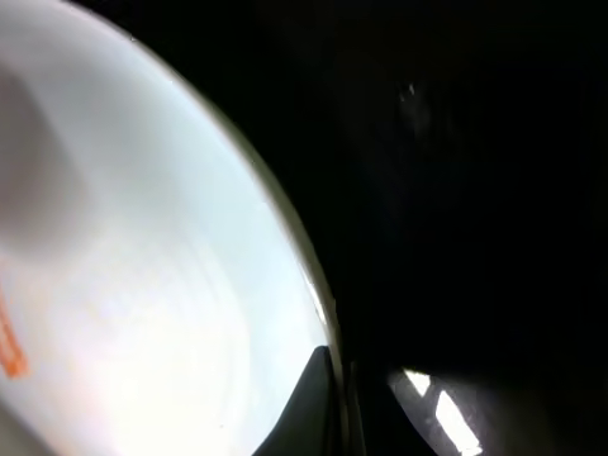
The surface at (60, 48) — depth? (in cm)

I'd estimate 11.7 cm.

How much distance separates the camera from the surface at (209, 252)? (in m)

Maybe 0.116 m.

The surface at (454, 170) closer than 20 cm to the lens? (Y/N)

Y

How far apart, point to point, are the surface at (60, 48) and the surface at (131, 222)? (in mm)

The distance is about 51 mm.

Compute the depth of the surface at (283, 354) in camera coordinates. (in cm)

That's 11.1 cm.

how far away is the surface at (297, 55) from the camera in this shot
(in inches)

Maybe 3.7 in.

